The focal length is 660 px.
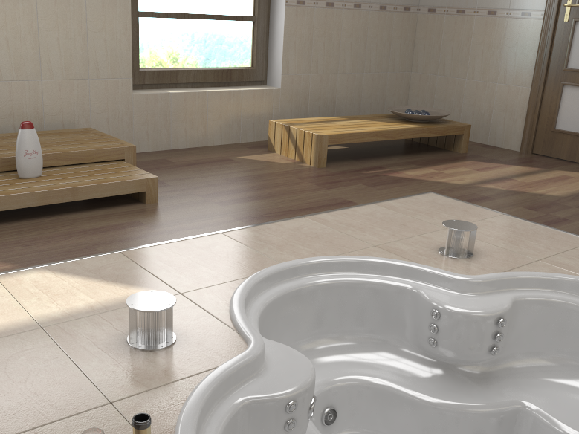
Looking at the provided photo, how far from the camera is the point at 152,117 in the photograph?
4537 mm

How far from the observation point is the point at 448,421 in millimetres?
2497

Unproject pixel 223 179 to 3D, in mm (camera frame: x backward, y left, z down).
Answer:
(-3958, 398, -225)

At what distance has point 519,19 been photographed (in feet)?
17.1

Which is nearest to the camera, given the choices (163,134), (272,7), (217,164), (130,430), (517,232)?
(130,430)

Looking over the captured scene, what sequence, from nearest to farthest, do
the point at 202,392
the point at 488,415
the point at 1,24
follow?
the point at 202,392, the point at 488,415, the point at 1,24

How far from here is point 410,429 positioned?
2.56 m

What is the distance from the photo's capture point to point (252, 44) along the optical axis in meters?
5.13

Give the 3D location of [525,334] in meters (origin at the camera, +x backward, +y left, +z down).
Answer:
(-2.69, -0.96, 0.48)

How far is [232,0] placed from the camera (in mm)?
4914

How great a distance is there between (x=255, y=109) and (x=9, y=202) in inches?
98.1

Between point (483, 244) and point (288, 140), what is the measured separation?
193 centimetres

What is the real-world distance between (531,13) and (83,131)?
3.44 metres

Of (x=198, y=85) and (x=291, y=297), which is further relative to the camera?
(x=198, y=85)

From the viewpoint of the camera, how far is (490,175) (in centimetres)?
446

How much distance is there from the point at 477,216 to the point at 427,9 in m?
2.96

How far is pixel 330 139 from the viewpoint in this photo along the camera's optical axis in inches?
173

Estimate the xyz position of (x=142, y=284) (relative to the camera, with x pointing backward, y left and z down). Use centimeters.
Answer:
(-239, 54, 25)

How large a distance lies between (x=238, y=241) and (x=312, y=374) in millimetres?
1056

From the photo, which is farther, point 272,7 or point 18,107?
point 272,7

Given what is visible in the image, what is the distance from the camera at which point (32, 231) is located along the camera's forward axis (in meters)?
2.88

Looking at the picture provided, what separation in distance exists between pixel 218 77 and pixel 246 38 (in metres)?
0.39

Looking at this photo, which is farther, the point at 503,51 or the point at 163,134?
the point at 503,51
